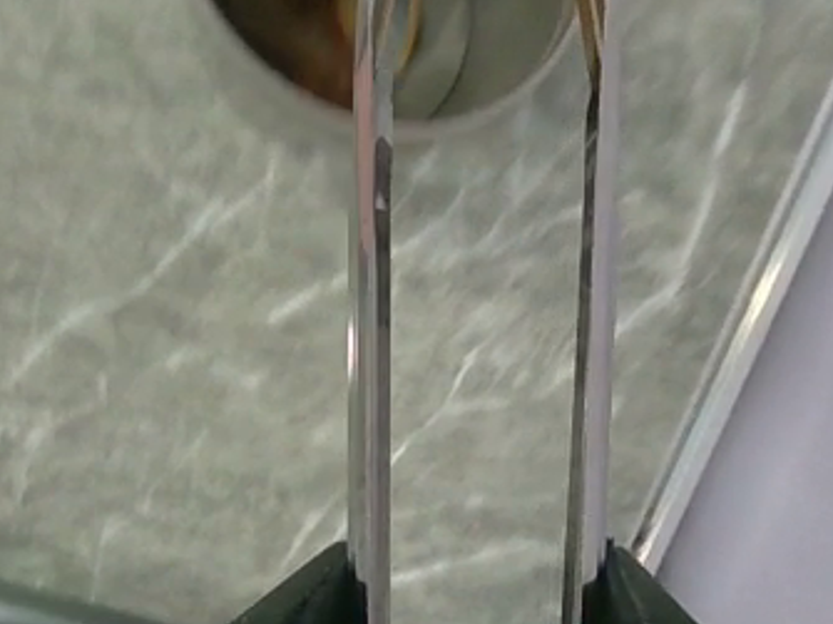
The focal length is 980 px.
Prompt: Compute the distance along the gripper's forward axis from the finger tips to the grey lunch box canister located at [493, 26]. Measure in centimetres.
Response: About 29.5 centimetres.

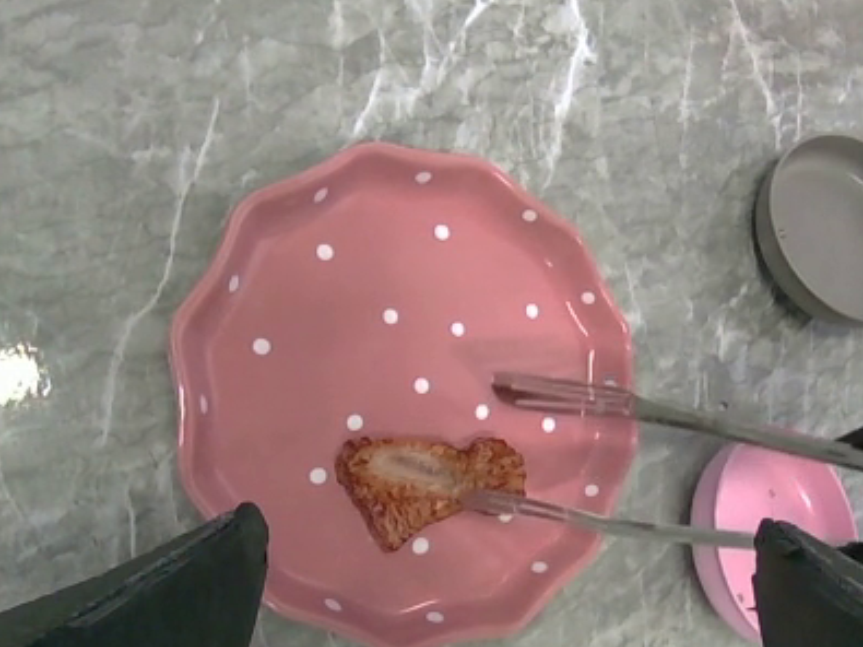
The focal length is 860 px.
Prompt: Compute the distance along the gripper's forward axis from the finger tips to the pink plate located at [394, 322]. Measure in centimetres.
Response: About 16.8 centimetres.

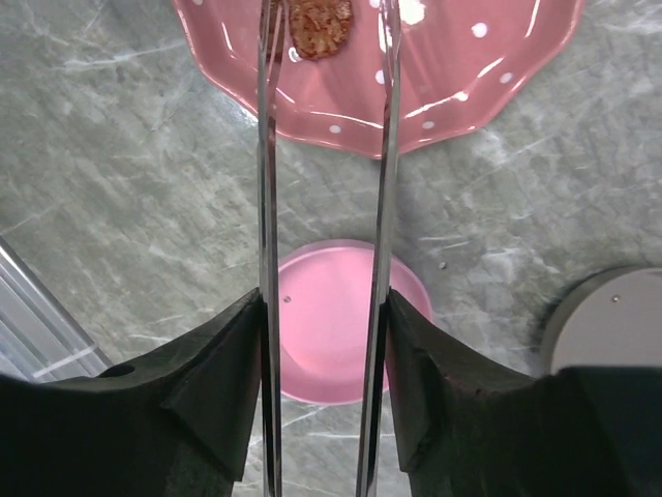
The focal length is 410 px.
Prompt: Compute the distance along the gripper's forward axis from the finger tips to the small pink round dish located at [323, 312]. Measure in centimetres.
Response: About 5.3 centimetres.

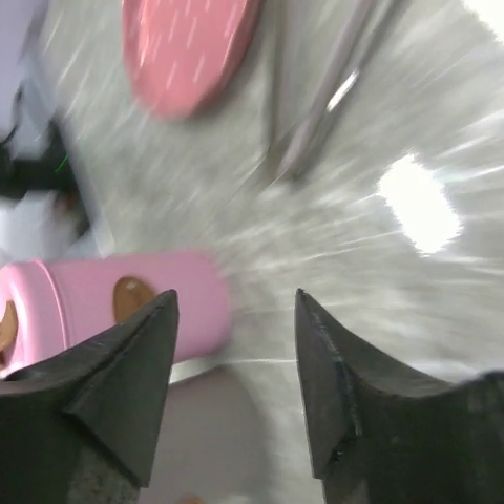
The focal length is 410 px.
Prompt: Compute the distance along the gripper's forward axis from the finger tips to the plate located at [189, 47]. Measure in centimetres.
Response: About 28.6 centimetres.

